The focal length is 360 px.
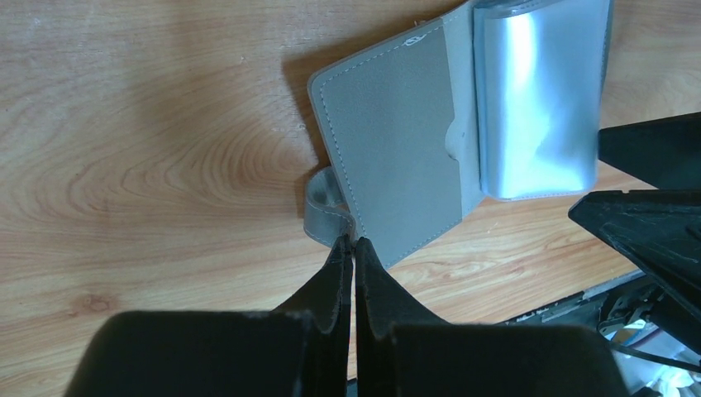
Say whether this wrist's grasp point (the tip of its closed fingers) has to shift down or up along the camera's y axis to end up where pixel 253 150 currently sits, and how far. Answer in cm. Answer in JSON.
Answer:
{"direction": "up", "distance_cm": 3.7}

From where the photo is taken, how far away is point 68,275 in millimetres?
131

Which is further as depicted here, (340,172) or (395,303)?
(340,172)

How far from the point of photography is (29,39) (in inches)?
3.78

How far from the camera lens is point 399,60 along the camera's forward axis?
132 mm

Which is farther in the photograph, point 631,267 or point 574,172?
point 631,267

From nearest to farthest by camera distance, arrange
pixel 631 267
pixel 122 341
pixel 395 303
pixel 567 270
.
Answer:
pixel 122 341
pixel 395 303
pixel 567 270
pixel 631 267

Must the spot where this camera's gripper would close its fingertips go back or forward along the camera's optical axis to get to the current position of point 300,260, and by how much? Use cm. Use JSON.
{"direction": "forward", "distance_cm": 2.4}

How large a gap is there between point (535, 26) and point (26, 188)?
18.7 cm

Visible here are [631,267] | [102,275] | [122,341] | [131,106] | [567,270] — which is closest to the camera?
[122,341]

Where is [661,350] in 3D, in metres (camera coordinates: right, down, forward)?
(0.415, 0.202, 0.482)

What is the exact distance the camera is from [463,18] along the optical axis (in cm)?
14.0

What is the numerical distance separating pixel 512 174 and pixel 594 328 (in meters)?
0.319

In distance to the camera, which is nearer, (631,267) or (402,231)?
(402,231)

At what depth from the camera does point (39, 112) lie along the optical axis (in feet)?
0.342

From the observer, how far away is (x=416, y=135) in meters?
0.150

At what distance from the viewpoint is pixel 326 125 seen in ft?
0.425

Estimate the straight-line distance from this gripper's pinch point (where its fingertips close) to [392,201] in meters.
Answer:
0.027

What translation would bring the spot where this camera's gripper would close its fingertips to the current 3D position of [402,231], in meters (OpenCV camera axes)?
(0.023, -0.003, 0.023)

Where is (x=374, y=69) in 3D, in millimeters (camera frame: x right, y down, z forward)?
(6, -48, 128)

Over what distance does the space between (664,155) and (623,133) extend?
0.79 inches

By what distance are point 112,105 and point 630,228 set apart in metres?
0.186

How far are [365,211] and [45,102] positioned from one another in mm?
114

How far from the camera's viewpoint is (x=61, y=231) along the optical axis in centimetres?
12.2

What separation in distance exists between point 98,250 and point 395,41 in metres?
0.133

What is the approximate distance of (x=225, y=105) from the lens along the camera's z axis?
0.410ft

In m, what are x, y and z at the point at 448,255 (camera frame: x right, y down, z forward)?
(0.057, 0.033, 0.222)
